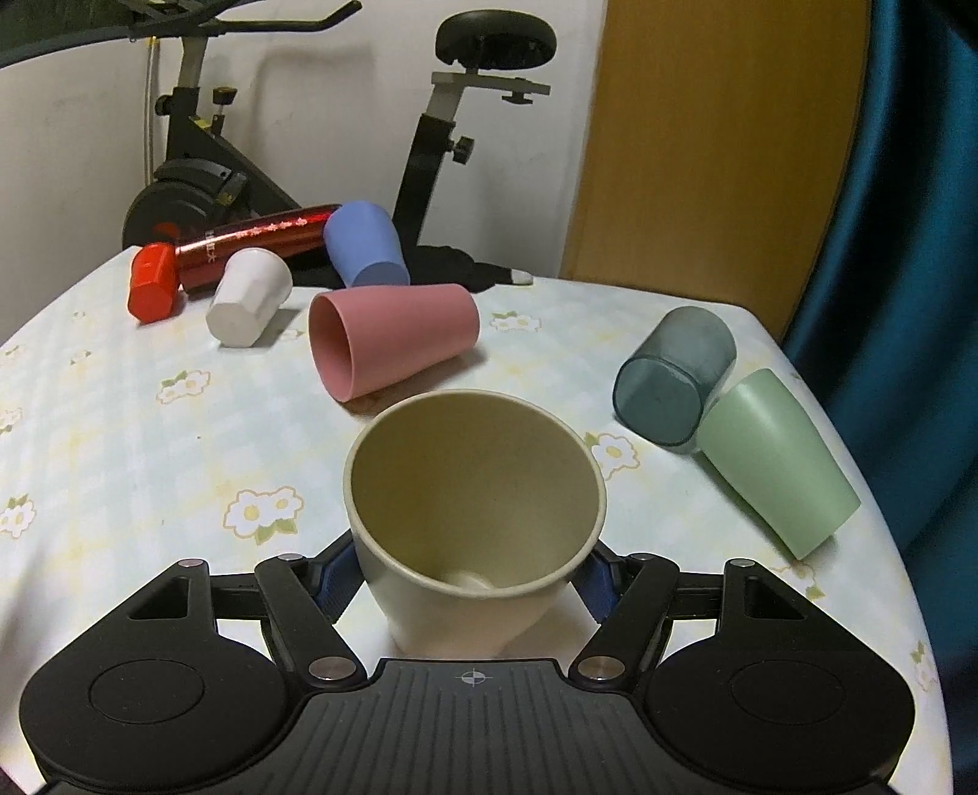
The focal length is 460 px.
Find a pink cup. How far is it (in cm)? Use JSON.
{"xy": [371, 337], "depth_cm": 25.1}
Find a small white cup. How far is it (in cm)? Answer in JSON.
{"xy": [256, 285], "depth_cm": 31.1}
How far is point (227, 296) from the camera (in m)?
0.29
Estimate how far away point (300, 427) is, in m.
0.27
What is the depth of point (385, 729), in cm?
4.5
